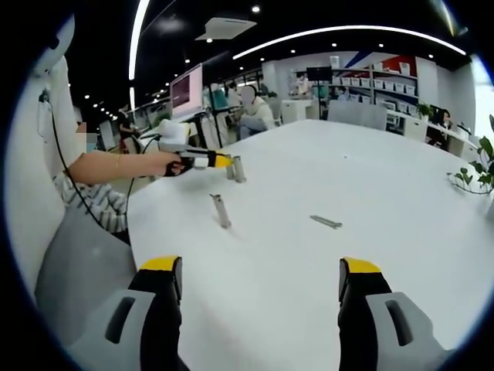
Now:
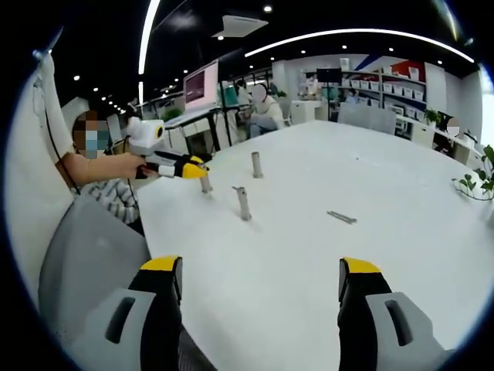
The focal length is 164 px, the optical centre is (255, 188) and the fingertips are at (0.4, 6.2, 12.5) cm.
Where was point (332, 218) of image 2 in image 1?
[317, 224]
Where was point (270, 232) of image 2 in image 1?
[249, 240]
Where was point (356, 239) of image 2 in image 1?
[344, 242]
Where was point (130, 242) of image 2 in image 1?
[116, 251]
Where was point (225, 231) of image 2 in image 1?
[206, 240]
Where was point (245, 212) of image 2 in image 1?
[224, 219]
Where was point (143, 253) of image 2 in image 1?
[128, 262]
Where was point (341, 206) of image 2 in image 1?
[327, 210]
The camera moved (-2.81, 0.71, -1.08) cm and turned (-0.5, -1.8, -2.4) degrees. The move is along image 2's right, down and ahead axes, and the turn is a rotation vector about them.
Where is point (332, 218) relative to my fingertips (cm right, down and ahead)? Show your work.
Same point in image 1: (317, 224)
Lens distortion: too large to triangulate
Depth ≈ 25.9 cm
Right of the camera ≈ 13.5 cm
Down from the camera ≈ 5.3 cm
Offset = (right, down, depth) - fingertips = (13.5, 5.3, 25.9) - (0.4, 6.2, 12.5) = (13.1, -0.9, 13.4) cm
Is that point where the fingertips would close? no
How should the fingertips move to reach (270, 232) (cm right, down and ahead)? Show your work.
Same point in image 1: (249, 240)
Lens distortion: small
Corrected for the turn = (249, 240) rotated by (0.5, 1.8, 2.4) degrees = (252, 238)
Parallax in x = 252 - 270 = -18 px
Pixels from centre = 252 - 255 = -3 px
Depth = (focal length · move right - pixels from centre · move ahead) / parallax = (164 · (-2.81) - (-3) · (-1.08)) / (-18) = (-460.84 - 3.24) / (-18) = -464.08 / (-18) = 25.8 cm
Right of the camera ≈ 2.5 cm
Down from the camera ≈ 7.1 cm
Offset = (right, down, depth) - fingertips = (2.5, 7.1, 25.8) - (0.4, 6.2, 12.5) = (2.1, 0.9, 13.3) cm
Is that point where the fingertips would close? no
